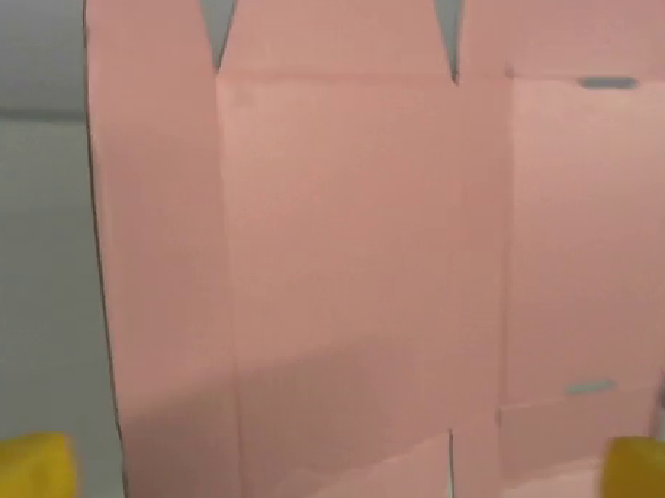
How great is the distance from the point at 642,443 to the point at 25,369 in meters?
0.371

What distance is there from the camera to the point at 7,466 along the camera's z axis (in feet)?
0.256

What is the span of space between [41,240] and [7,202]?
0.046 meters

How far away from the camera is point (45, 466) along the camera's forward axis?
86 millimetres

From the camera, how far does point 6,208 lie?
445 mm

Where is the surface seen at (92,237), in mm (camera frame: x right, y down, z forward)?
(-197, -9, 464)

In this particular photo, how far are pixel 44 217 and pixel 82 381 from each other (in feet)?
0.513

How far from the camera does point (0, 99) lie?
0.532m

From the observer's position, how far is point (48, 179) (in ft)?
1.597

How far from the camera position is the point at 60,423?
0.346 metres

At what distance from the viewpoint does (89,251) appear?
451 millimetres

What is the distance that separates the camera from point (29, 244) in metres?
0.430

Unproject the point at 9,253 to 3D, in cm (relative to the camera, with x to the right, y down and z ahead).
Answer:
(-23.9, 0.3, 41.7)

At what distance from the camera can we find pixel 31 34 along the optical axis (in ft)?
1.656

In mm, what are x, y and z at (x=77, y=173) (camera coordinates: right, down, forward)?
(-229, -68, 508)
